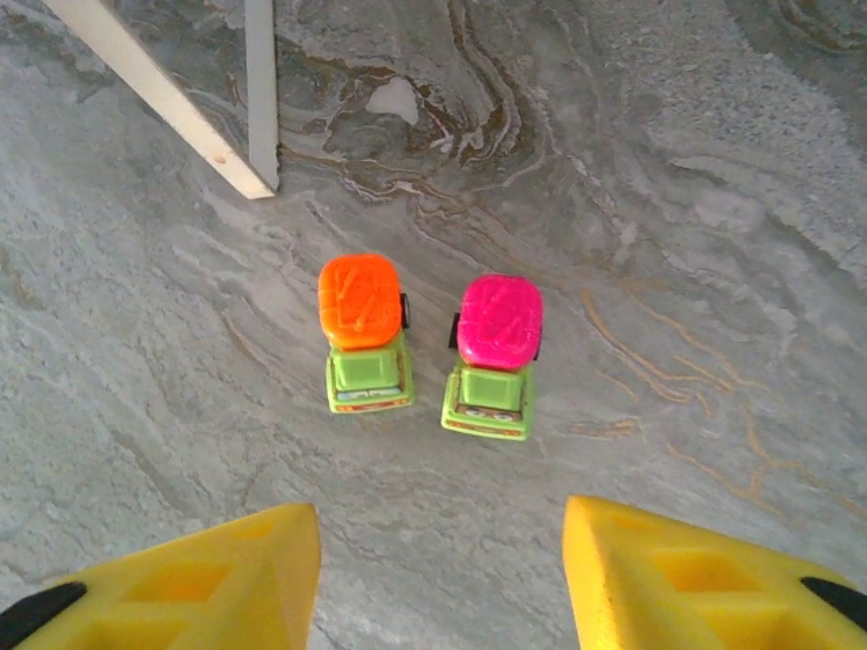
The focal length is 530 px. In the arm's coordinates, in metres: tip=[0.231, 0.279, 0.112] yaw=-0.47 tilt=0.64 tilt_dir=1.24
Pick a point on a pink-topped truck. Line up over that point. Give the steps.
Pink-topped truck: pixel (495, 355)
Where the gripper would land: (468, 478)
Error right in the image ≈ 0.010 m
Error up in the image ≈ 0.039 m
Image right, in the arm's axes = (cos(yaw), sin(yaw)) = (cos(-0.47), sin(-0.47)) = (0.892, -0.453)
Image up, in the arm's axes = (-sin(yaw), cos(yaw)) = (0.453, 0.892)
Move = error right * image right + error up * image up = 0.010 * (0.892, -0.453) + 0.039 * (0.453, 0.892) = (0.027, 0.030) m
Target = tip + move = (0.231, 0.279) + (0.027, 0.030) = (0.258, 0.309) m
Length of the move = sqrt(0.027^2 + 0.030^2) = 0.040 m
Lined up already (within 0.02 m)? 0.040 >= 0.02, so no
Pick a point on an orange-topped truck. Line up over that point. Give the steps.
Orange-topped truck: pixel (363, 333)
Where the gripper would land: (468, 478)
Error right in the image ≈ -0.029 m
Error up in the image ≈ 0.046 m
Image right, in the arm's axes = (cos(yaw), sin(yaw)) = (cos(-0.47), sin(-0.47)) = (0.892, -0.453)
Image up, in the arm's axes = (-sin(yaw), cos(yaw)) = (0.453, 0.892)
Move = error right * image right + error up * image up = -0.029 * (0.892, -0.453) + 0.046 * (0.453, 0.892) = (-0.005, 0.054) m
Target = tip + move = (0.231, 0.279) + (-0.005, 0.054) = (0.226, 0.333) m
Length of the move = sqrt((-0.005)^2 + 0.054^2) = 0.054 m
Lined up already (within 0.02 m)? 0.054 >= 0.02, so no
